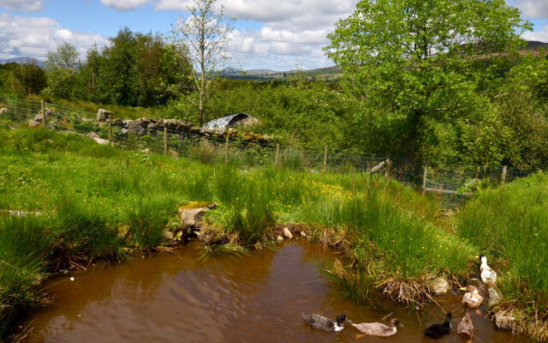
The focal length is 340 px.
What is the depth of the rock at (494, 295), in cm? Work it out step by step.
Edge pixels: (491, 286), (492, 305)
Real size ≈ 28.1 cm
Size in the image = √((492 − 491)² + (305 − 286)²) = 19 px
Depth = focal length × real size ÷ size in the image = 340 × 28.1 ÷ 19 = 502.8 cm
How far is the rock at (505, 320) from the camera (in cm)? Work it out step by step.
Edge pixels: (494, 320), (515, 320)
Real size ≈ 27.6 cm
Size in the image = 515 − 494 = 21 px
Depth = focal length × real size ÷ size in the image = 340 × 27.6 ÷ 21 = 446.9 cm
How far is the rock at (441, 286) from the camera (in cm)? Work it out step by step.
Edge pixels: (430, 286), (449, 286)
Real size ≈ 31.4 cm
Size in the image = 449 − 430 = 19 px
Depth = focal length × real size ÷ size in the image = 340 × 31.4 ÷ 19 = 561.9 cm
